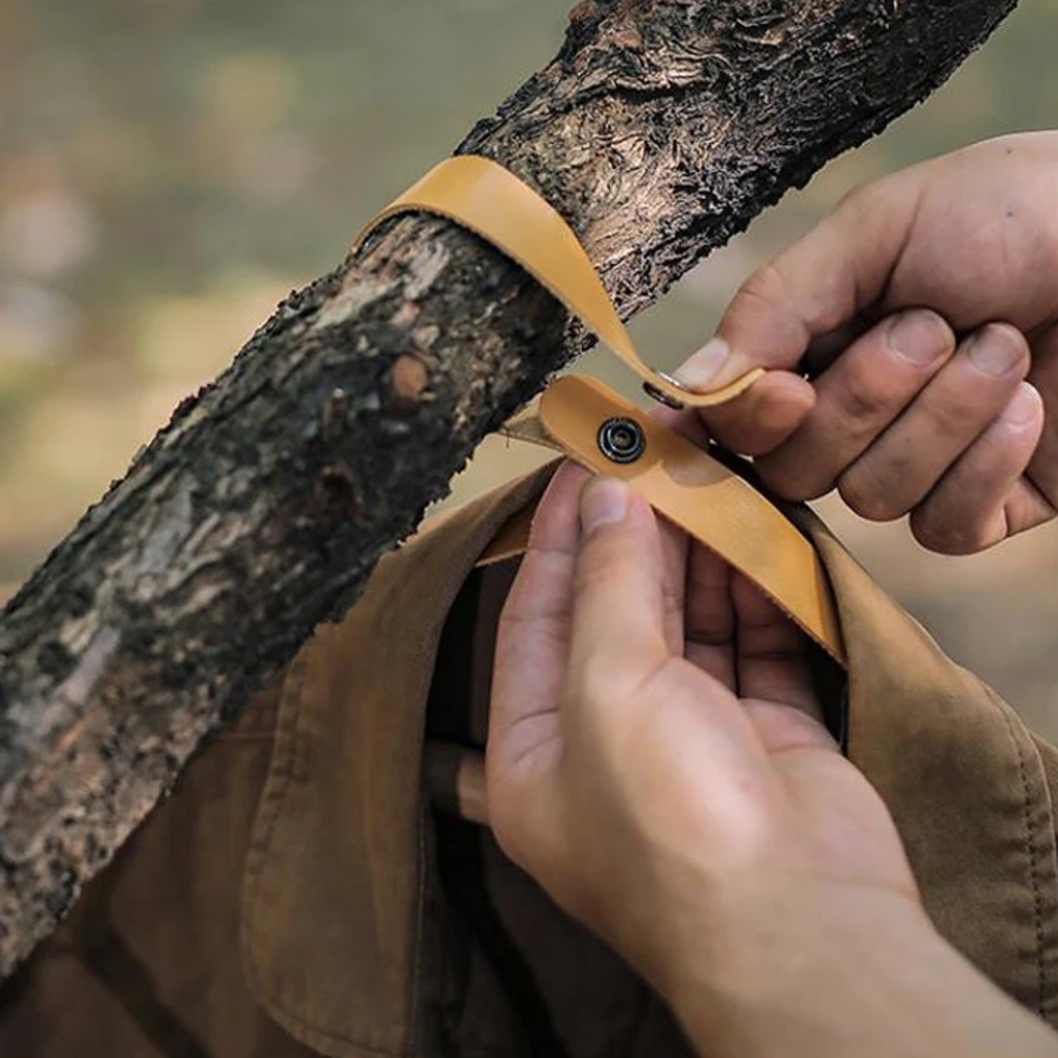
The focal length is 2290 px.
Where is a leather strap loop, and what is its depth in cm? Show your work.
Location: (537, 257)
Edges: (431, 171), (721, 402)
Size in the image = √((721 − 431)² + (402 − 171)²) = 371 px
Actual size ≈ 8.5 cm
Distance = focal length × actual size / size in the image = 2290 × 8.5 / 371 = 52.5 cm
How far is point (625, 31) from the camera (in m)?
0.559
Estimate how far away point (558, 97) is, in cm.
55.3
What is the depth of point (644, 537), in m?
0.548
